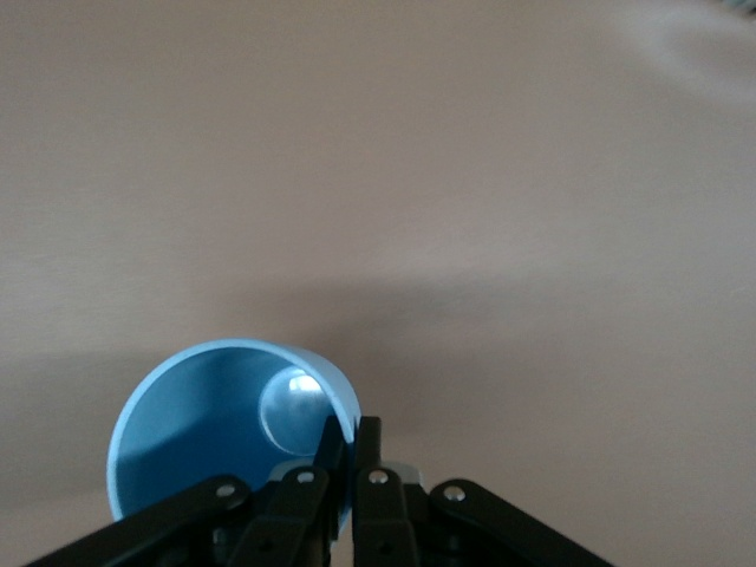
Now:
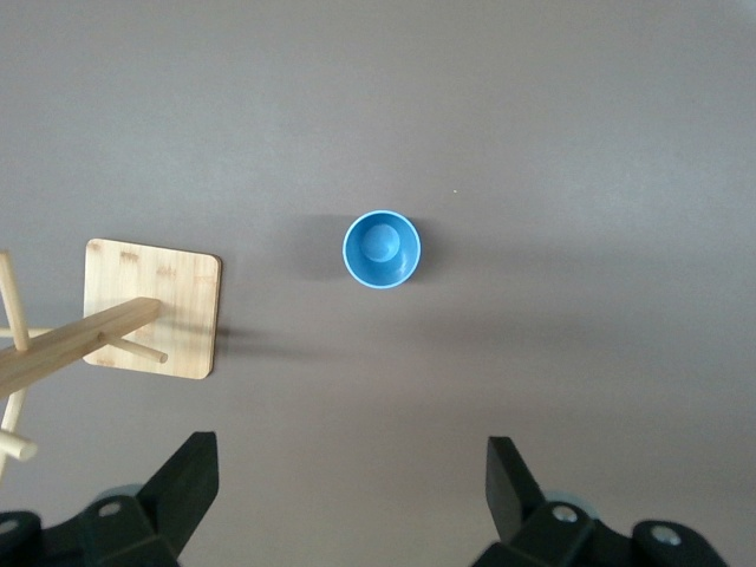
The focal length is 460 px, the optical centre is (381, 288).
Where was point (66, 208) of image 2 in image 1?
out of view
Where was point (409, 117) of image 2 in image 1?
[142, 223]
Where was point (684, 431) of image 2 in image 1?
out of view
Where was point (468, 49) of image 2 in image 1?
[245, 96]
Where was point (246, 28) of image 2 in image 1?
out of view
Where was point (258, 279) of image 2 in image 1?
out of view
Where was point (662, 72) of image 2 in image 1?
[548, 131]
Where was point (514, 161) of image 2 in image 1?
[357, 282]
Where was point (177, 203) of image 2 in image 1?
out of view
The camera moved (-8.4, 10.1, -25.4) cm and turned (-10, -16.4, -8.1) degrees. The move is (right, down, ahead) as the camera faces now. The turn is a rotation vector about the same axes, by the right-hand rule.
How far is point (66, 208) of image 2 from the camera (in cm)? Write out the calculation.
Same point in image 1: out of view, so can't triangulate
Depth ≈ 55.1 cm
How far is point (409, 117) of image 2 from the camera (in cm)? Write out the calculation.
Same point in image 1: (142, 223)
Lens distortion: small
With the camera's turn undone = (142, 223) rotated by (10, 16.4, 8.1) degrees = (300, 126)
Shift in x = 300 − 409 = -109 px
Pixels from centre = 300 − 381 = -81 px
Depth = (focal length × move right − pixels from centre × move ahead) ÷ shift = (460 × (-8.4) − (-81) × (-25.4)) ÷ (-109) = (-3864 − 2057.4) ÷ (-109) = -5921.4 ÷ (-109) = 54.3 cm
